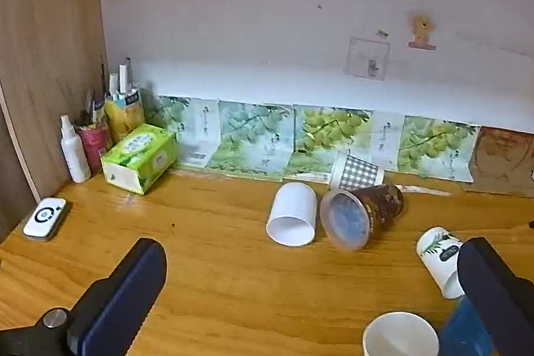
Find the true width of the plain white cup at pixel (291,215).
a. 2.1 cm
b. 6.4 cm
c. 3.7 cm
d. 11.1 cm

b. 6.4 cm

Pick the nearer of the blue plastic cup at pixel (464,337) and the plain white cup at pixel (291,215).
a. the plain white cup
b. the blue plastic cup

b. the blue plastic cup

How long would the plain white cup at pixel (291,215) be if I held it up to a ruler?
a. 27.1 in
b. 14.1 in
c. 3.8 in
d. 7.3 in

c. 3.8 in

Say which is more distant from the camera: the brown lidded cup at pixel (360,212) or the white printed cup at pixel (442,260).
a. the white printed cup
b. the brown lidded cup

b. the brown lidded cup

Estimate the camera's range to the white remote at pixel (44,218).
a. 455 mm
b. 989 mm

a. 455 mm

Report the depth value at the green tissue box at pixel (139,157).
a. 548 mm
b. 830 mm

a. 548 mm

